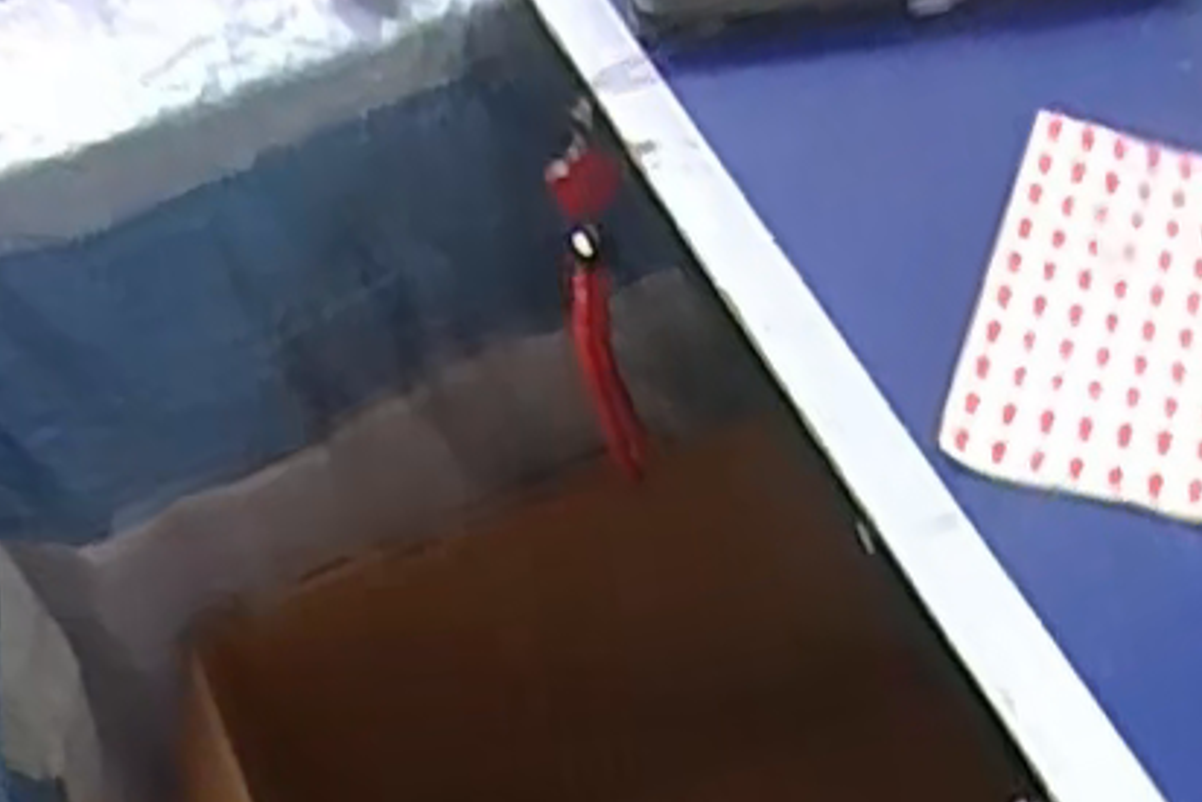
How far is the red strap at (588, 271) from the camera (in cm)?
55.5
